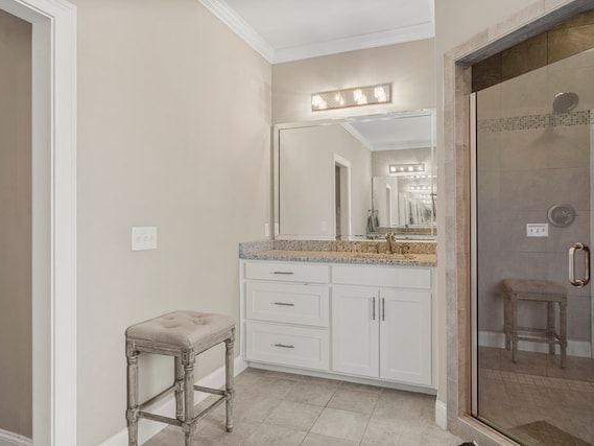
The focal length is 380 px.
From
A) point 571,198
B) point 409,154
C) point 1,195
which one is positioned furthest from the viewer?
point 409,154

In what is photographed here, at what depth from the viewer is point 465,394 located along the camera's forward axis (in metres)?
2.07

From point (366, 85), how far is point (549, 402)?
8.30 ft

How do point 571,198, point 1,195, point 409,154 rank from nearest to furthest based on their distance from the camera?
point 571,198 → point 1,195 → point 409,154

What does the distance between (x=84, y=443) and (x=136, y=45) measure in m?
1.94

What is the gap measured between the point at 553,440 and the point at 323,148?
250cm

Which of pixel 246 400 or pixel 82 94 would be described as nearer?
pixel 82 94

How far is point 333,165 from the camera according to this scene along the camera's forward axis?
3281 millimetres

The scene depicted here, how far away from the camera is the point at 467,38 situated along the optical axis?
1928 mm

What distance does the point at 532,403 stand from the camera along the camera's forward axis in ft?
5.91

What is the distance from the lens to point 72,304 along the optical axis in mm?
1676

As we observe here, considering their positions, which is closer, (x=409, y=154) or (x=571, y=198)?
(x=571, y=198)

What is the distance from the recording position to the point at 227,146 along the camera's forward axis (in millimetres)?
2821

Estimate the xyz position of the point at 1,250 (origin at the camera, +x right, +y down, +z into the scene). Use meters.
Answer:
(-1.46, 0.13, 1.93)

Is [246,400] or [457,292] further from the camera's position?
[246,400]

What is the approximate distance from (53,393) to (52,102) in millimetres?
1208

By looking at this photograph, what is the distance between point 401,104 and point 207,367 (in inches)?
96.7

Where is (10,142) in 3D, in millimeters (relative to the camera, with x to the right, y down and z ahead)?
(-1390, -392, 1902)

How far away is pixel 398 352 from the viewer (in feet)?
8.31

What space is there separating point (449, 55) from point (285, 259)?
1705 millimetres

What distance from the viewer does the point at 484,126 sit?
1.99 m

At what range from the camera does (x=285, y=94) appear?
344cm

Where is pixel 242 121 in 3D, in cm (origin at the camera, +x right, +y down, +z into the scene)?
(-43, -80, 302)
